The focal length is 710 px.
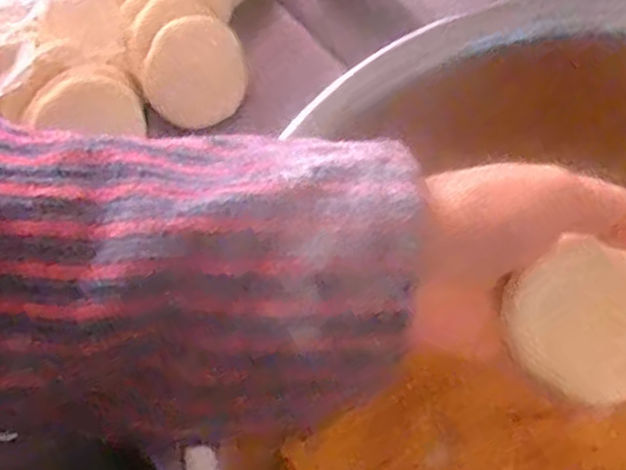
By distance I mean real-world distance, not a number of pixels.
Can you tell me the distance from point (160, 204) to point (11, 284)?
2.24 inches

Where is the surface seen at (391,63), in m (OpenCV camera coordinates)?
(0.040, -0.086, 0.360)

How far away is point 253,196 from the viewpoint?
0.240 meters

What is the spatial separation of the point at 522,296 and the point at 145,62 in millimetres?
299

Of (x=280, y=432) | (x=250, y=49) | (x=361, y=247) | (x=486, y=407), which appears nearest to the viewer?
(x=361, y=247)

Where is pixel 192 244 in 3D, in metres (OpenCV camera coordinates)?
(-0.040, 0.003, 0.236)

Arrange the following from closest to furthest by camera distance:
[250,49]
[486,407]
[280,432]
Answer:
[280,432]
[486,407]
[250,49]

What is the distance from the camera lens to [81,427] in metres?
0.259

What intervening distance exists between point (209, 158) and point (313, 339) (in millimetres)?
76

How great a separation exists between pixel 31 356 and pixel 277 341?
0.085 m

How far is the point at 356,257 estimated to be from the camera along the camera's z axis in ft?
0.776

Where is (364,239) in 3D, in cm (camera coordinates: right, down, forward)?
(1.7, 0.2, 23.8)

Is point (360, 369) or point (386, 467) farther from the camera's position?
point (386, 467)

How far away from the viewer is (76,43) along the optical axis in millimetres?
448

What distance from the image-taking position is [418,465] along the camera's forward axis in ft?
1.313

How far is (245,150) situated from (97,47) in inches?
9.33

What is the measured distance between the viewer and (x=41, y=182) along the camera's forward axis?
246 millimetres

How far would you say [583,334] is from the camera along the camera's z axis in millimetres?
298

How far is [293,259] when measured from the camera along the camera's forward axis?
9.35 inches

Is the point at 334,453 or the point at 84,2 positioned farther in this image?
the point at 84,2

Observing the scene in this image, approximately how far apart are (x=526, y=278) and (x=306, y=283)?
0.109 metres

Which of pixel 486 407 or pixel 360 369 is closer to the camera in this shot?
pixel 360 369

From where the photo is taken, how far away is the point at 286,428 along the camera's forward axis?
37.7 cm
